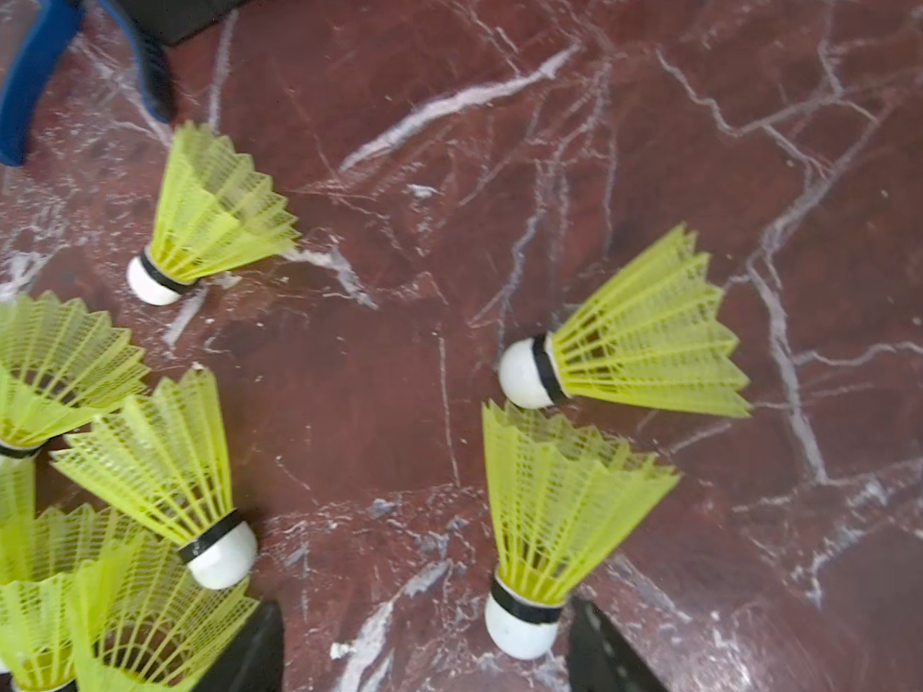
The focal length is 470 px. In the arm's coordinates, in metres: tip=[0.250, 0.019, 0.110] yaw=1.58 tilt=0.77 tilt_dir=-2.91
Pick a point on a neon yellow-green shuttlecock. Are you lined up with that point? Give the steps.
Neon yellow-green shuttlecock: pixel (62, 362)
Going straight down, the gripper lands at: (476, 566)
Error right in the picture ≈ -0.183 m
Error up in the picture ≈ 0.078 m
Picture right, in the arm's axes = (cos(yaw), sin(yaw)) = (cos(1.58), sin(1.58)) = (-0.009, 1.000)
Picture up, in the arm's axes = (-sin(yaw), cos(yaw)) = (-1.000, -0.009)
Move = error right * picture right + error up * picture up = -0.183 * (-0.009, 1.000) + 0.078 * (-1.000, -0.009) = (-0.076, -0.184) m
Target = tip + move = (0.250, 0.019) + (-0.076, -0.184) = (0.174, -0.165) m
Distance to move = sqrt((-0.076)^2 + (-0.184)^2) = 0.199 m
Lined up (within 0.02 m)? 0.199 >= 0.02, so no
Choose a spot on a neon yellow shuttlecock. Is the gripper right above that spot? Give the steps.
Neon yellow shuttlecock: pixel (573, 488)
Going straight down, the gripper lands at: (476, 566)
Error right in the picture ≈ 0.034 m
Error up in the picture ≈ 0.027 m
Picture right, in the arm's axes = (cos(yaw), sin(yaw)) = (cos(1.58), sin(1.58)) = (-0.009, 1.000)
Picture up, in the arm's axes = (-sin(yaw), cos(yaw)) = (-1.000, -0.009)
Move = error right * picture right + error up * picture up = 0.034 * (-0.009, 1.000) + 0.027 * (-1.000, -0.009) = (-0.027, 0.034) m
Target = tip + move = (0.250, 0.019) + (-0.027, 0.034) = (0.223, 0.053) m
Distance to move = sqrt((-0.027)^2 + 0.034^2) = 0.043 m
Lined up (within 0.02 m)? 0.043 >= 0.02, so no
